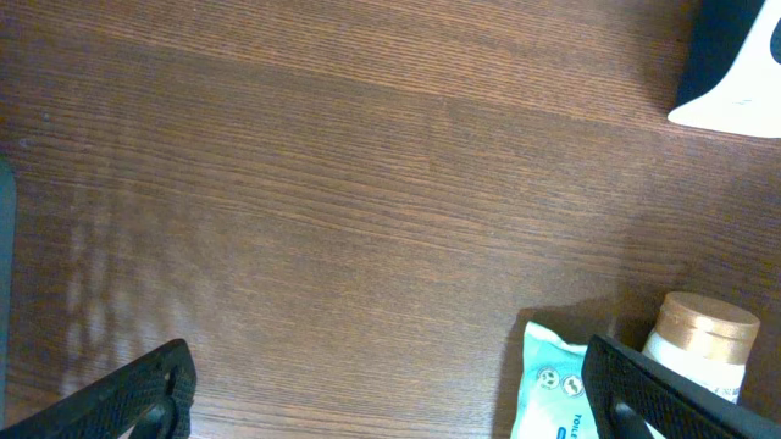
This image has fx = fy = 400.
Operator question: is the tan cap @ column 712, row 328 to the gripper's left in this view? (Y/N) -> N.
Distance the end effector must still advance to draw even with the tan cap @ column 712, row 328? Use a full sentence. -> Projected onto the approach axis, the distance from the fingertips to the tan cap @ column 712, row 328 comes to 4.5 inches.
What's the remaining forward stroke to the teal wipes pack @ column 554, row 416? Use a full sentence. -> Only counting the approach direction, the teal wipes pack @ column 554, row 416 is forward of the fingertip plane by 4.2 inches.
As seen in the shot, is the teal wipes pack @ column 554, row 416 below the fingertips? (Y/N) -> Y.
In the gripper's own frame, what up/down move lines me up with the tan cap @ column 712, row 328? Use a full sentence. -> The up/down move of the end effector in its own frame that lines it up with the tan cap @ column 712, row 328 is 3.6 inches down.
